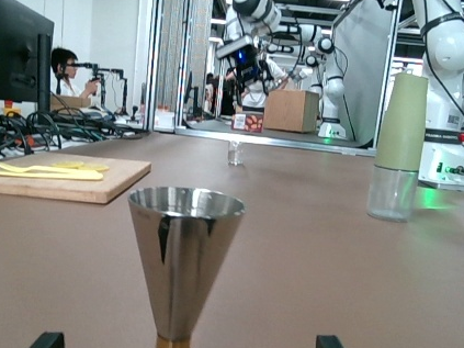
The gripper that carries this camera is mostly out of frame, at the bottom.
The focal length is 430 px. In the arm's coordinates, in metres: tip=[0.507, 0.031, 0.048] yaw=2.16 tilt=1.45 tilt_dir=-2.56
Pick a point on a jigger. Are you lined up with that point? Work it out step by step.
Jigger: at (178, 276)
Going straight down, the gripper lands at: (192, 342)
Gap right in the image ≈ -0.007 m
Gap up in the image ≈ -0.002 m
Image right, in the arm's axes = (cos(yaw), sin(yaw)) = (cos(2.16), sin(2.16)) = (-0.556, 0.831)
Image up, in the arm's axes = (-sin(yaw), cos(yaw)) = (-0.831, -0.556)
Move = gap right × image right + gap up × image up = -0.007 × (-0.556, 0.831) + (-0.002) × (-0.831, -0.556) = (0.006, -0.005) m
Goal = tip + move = (0.507, 0.031) + (0.006, -0.005) = (0.513, 0.026) m
Distance to move = √(0.006² + (-0.005)²) = 0.008 m
Lined up (within 0.02 m)? 0.008 < 0.02, so yes
